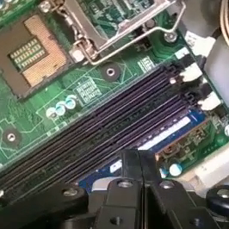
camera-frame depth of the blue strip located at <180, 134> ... 18 cm
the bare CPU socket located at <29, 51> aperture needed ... 4 cm
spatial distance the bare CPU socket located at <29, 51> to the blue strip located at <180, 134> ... 10 cm
